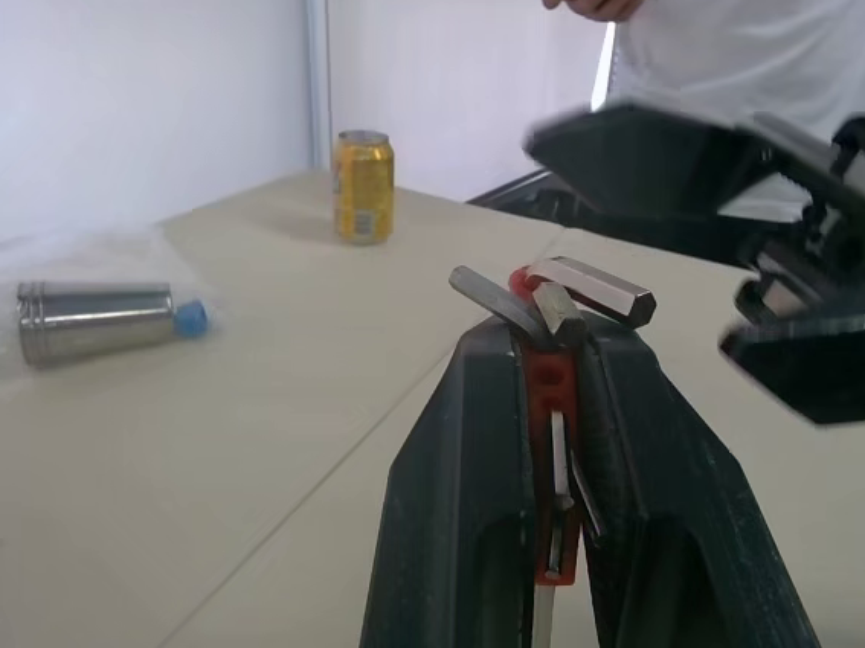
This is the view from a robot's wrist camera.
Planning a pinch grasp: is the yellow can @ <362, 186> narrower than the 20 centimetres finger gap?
Yes.
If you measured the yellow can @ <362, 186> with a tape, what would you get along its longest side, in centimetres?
Approximately 12.0 centimetres.
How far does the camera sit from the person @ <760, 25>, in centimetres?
Approximately 81.0 centimetres.
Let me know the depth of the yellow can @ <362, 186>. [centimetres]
Approximately 63.1 centimetres.
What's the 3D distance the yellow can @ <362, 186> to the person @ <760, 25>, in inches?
Approximately 23.3 inches.
